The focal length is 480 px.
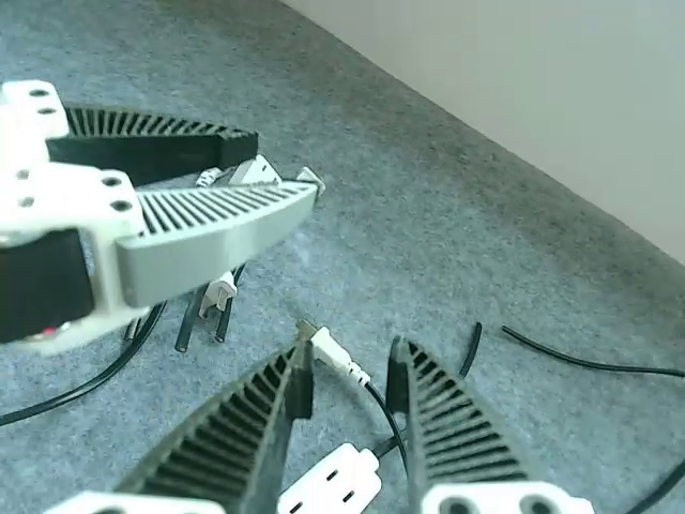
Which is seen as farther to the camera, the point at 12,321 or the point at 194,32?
the point at 194,32

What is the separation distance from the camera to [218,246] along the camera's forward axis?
0.415 feet

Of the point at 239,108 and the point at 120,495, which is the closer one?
the point at 120,495

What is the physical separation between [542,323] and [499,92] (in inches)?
9.36

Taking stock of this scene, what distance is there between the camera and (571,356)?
13.06 inches

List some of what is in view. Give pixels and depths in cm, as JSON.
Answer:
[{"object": "loose plug", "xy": [329, 345], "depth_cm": 27.8}]

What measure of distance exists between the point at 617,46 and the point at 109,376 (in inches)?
16.49

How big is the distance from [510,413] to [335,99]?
310 mm

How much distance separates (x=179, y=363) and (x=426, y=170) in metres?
0.260

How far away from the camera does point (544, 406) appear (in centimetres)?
29.8

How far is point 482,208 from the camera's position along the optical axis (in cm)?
40.6

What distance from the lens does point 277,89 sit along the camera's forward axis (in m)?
0.435

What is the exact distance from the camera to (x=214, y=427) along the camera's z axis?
94 mm

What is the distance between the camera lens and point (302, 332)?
0.277 meters

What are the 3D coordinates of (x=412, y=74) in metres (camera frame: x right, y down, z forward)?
(0.061, -0.196, 0.516)

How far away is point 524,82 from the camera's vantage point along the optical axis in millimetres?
442

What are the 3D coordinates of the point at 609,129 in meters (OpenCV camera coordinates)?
(0.216, -0.110, 0.412)

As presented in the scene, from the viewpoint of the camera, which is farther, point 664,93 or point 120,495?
point 664,93
